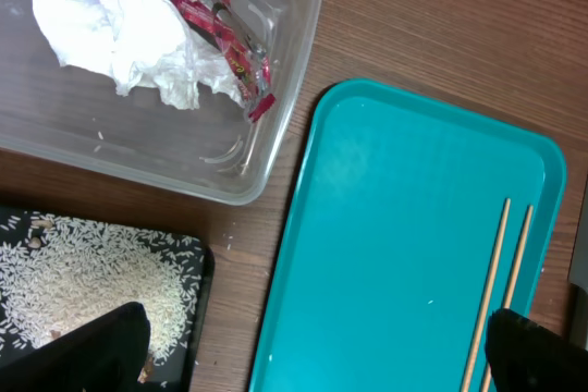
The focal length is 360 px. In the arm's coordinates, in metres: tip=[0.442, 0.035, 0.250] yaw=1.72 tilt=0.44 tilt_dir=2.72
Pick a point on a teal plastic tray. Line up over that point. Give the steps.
Teal plastic tray: pixel (416, 167)
Spot straight below the gripper: (253, 207)
Gap right in the image ≈ 0.171 m
Gap up in the image ≈ 0.040 m
Image right, in the arm's axes = (cos(yaw), sin(yaw)) = (cos(1.72), sin(1.72)) = (-0.149, 0.989)
Image up, in the arm's axes = (-sin(yaw), cos(yaw)) = (-0.989, -0.149)
Move = gap right × image right + gap up × image up = 0.171 × (-0.149, 0.989) + 0.040 × (-0.989, -0.149) = (-0.065, 0.163) m
Goal = tip + move = (0.442, 0.035) + (-0.065, 0.163) = (0.377, 0.198) m
Distance to move = √((-0.065)² + 0.163²) = 0.175 m
Lined up to begin with (within 0.02 m)? 0.175 ≥ 0.02, so no
